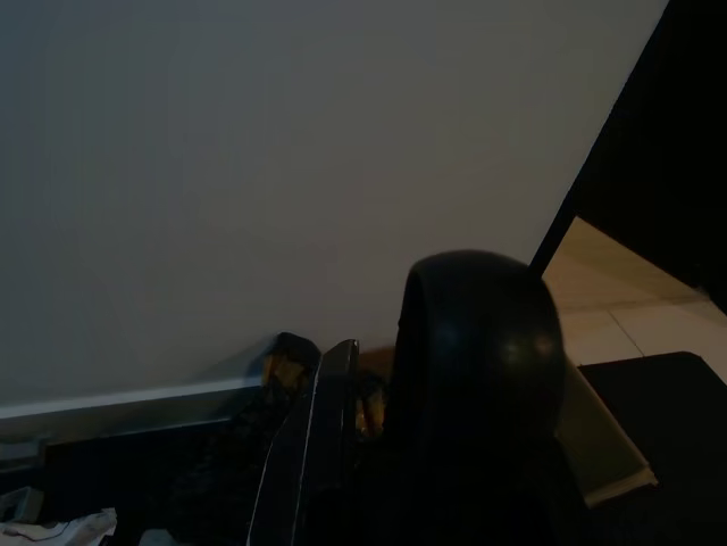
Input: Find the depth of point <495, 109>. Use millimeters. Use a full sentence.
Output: The camera sees point <495, 109> at a depth of 442 millimeters.
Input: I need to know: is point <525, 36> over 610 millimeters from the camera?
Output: No.
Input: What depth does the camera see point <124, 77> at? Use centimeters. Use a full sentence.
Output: Measured from the camera, point <124, 77> is 35 centimeters away.
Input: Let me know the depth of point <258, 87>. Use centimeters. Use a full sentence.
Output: Point <258, 87> has a depth from the camera of 37 centimeters.
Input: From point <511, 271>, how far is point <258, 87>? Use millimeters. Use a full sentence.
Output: The distance separating point <511, 271> and point <258, 87> is roughly 349 millimeters.
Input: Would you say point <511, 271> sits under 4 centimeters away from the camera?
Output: No.
